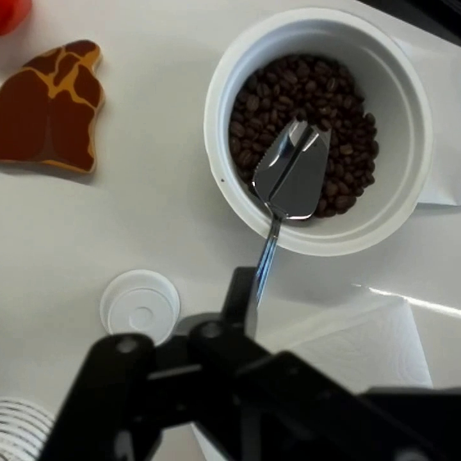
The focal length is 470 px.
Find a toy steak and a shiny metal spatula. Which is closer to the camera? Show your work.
Toy steak: at (45, 109), depth ≈ 28.1 cm
Shiny metal spatula: at (298, 178), depth ≈ 31.1 cm
Compare the depths: 28.1 < 31.1
Closer: toy steak
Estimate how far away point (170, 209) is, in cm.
31.9
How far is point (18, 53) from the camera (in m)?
0.286
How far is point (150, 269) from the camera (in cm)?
31.6
